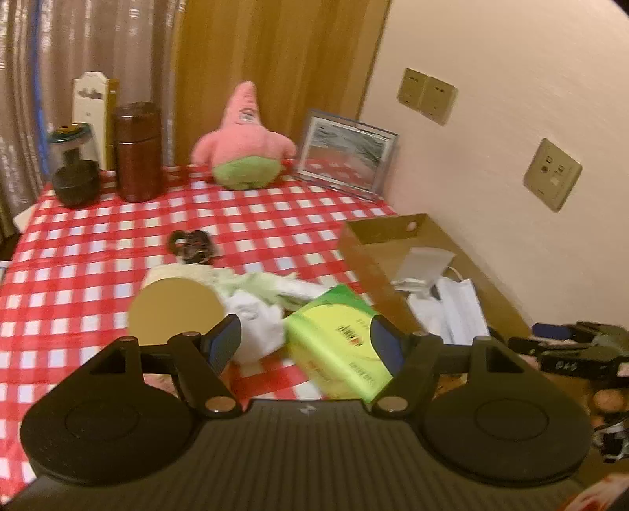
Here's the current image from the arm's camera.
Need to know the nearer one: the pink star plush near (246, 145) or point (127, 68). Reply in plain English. The pink star plush near (246, 145), I think.
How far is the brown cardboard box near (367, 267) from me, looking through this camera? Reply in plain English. 45.1 centimeters.
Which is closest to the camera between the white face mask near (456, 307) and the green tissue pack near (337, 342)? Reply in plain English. The green tissue pack is closer to the camera.
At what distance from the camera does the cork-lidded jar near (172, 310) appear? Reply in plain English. Approximately 23.4 centimeters.
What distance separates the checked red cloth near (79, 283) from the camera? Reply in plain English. Depth: 36.0 centimeters.
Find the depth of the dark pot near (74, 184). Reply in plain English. Roughly 44.6 centimeters from the viewpoint.
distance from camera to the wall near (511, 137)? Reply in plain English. Approximately 38.1 centimeters.
